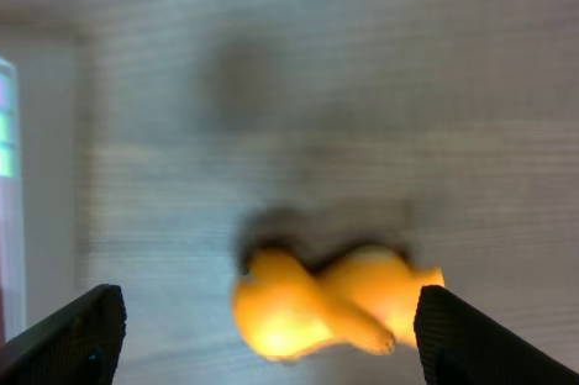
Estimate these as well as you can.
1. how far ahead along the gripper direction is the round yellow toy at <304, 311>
117 mm.
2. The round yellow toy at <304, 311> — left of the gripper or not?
No.
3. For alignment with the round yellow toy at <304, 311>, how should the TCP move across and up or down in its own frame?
Right by 25 mm, then down by 119 mm.
